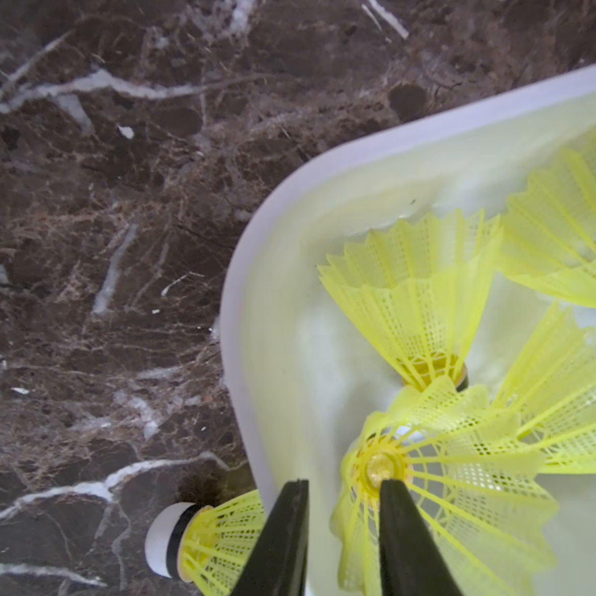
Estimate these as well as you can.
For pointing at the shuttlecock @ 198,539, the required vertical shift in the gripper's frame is down.
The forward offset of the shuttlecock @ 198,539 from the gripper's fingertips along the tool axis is 0.021 metres.
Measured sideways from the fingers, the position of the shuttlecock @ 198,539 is 0.058 metres to the left.
